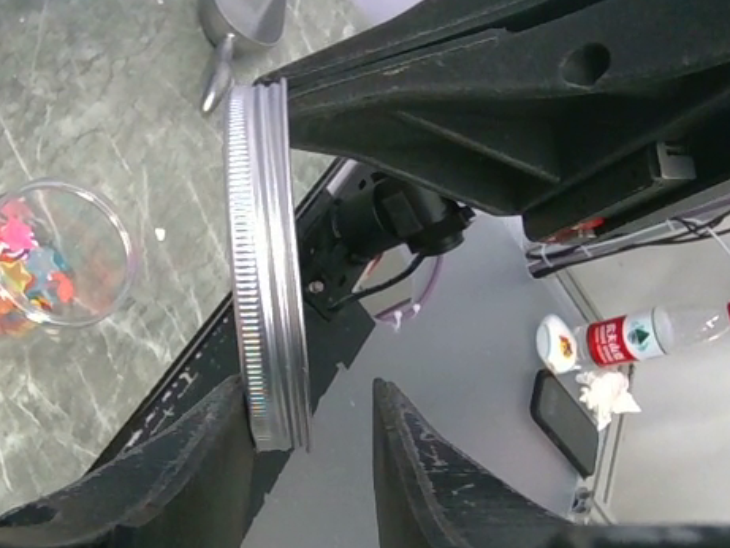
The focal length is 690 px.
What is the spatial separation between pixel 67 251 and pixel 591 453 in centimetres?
70.9

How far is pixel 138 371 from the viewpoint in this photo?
48.2cm

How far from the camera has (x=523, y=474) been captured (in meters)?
0.79

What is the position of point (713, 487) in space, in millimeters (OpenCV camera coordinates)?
(749, 459, 1467)

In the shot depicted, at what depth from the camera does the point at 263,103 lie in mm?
139

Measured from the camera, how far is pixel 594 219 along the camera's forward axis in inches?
7.21

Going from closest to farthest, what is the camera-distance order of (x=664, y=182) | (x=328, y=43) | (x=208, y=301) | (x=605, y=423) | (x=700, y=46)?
(x=700, y=46), (x=664, y=182), (x=208, y=301), (x=328, y=43), (x=605, y=423)

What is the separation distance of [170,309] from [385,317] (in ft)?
0.79

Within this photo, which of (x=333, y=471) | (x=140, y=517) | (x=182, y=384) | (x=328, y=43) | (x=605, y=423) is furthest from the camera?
(x=605, y=423)

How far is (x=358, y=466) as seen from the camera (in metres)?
0.60

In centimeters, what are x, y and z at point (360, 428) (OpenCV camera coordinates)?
(-0.5, 14.1, 62.0)

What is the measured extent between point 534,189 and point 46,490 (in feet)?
1.21

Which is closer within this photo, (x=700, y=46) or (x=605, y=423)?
(x=700, y=46)

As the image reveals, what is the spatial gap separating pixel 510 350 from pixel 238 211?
74.8 centimetres

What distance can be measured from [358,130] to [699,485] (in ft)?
5.17

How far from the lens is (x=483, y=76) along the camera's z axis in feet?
0.48

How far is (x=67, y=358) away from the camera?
449mm

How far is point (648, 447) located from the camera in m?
1.46

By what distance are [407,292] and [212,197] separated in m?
0.24

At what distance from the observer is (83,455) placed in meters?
0.44

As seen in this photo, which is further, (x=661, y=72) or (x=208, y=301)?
(x=208, y=301)

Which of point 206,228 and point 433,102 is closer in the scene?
point 433,102

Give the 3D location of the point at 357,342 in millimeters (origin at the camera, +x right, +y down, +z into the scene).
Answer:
(-8, 66, 647)
